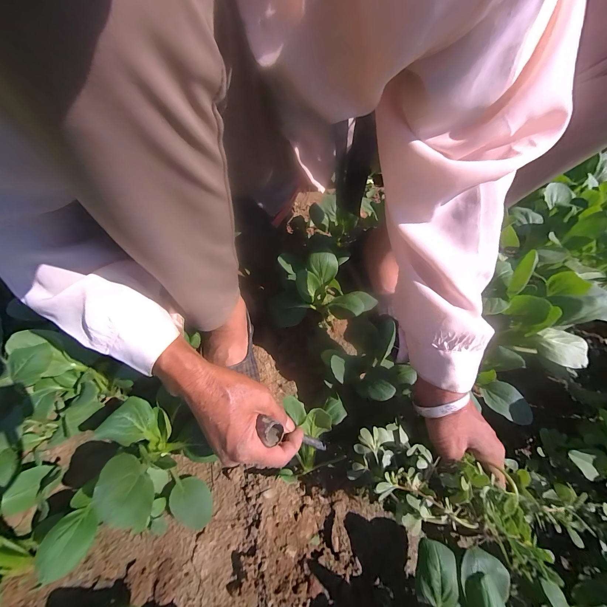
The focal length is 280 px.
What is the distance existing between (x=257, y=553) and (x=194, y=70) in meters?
0.41

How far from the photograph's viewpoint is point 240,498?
33.1 cm

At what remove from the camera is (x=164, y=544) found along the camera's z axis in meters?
0.31

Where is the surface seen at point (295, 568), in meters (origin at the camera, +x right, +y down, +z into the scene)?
(-0.008, 0.283, 0.296)

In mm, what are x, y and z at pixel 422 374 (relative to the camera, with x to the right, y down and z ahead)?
(128, 76, 296)

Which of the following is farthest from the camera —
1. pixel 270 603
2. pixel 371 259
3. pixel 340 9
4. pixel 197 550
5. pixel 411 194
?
pixel 371 259

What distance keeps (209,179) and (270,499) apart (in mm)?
344

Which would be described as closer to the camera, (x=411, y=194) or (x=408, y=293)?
(x=411, y=194)

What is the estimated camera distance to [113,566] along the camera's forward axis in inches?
11.52

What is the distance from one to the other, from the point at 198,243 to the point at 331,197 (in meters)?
0.41

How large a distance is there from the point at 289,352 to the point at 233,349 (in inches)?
4.03

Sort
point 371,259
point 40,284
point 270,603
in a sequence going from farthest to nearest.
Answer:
point 371,259
point 270,603
point 40,284

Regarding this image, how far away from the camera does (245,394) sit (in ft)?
0.87

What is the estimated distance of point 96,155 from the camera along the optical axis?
0.13 meters

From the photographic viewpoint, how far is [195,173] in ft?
0.54

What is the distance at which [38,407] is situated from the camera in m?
0.32

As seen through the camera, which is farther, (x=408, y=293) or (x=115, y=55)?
(x=408, y=293)

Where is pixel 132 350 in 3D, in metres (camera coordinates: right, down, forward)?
(-0.156, 0.043, 0.253)

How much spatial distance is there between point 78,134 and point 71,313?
189 millimetres

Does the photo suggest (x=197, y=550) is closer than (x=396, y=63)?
No

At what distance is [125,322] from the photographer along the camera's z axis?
10.09 inches

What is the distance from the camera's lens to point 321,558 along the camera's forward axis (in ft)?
0.99

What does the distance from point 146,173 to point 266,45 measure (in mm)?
86
